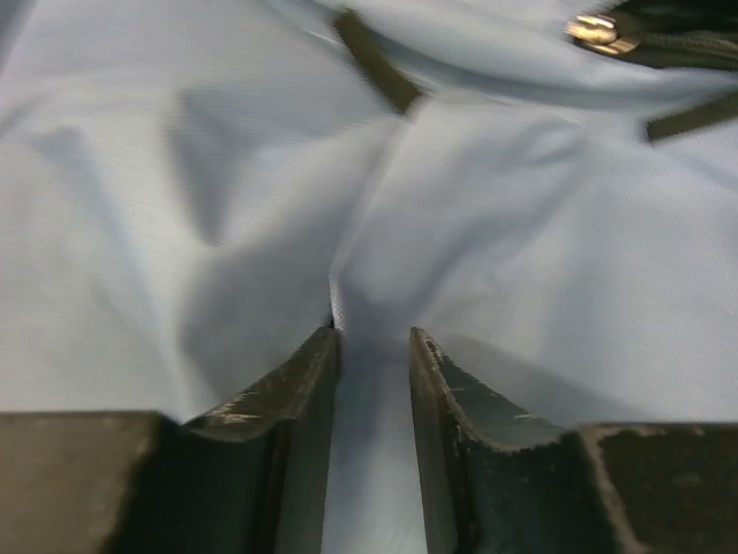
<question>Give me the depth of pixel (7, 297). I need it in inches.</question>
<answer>I'd say 6.2 in.</answer>
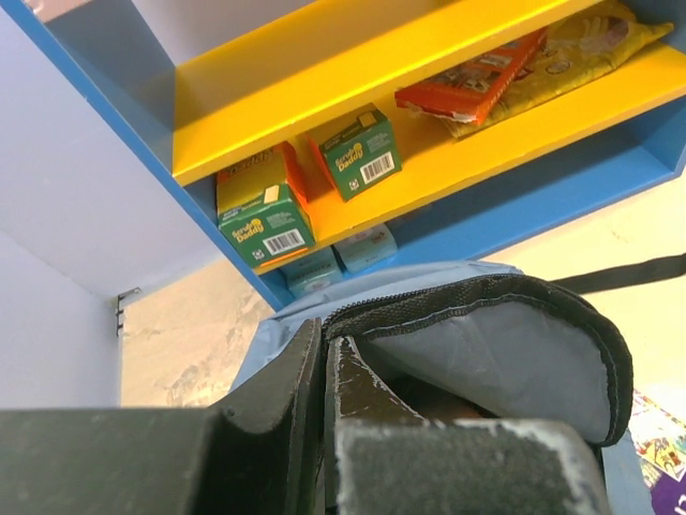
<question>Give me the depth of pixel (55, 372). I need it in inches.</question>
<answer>I'd say 20.6 in.</answer>
